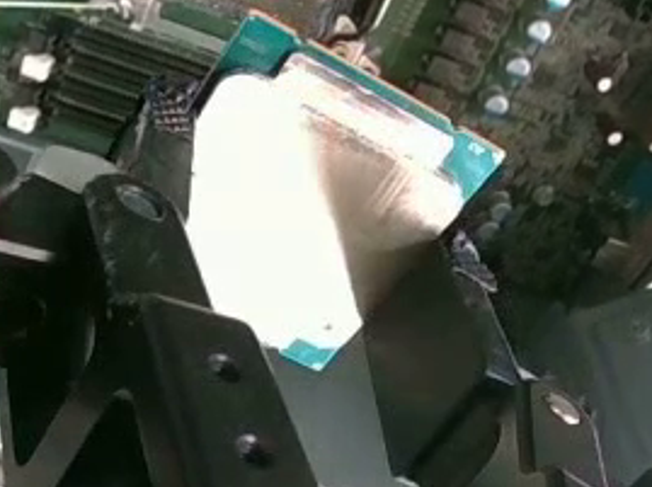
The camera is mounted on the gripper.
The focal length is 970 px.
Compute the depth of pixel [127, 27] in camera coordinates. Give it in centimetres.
31.8
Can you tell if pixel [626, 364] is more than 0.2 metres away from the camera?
yep
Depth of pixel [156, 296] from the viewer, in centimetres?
9.1
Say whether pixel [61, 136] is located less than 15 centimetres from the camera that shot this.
nope
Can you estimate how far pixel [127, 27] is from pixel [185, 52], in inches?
0.8
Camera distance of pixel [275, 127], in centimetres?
14.0
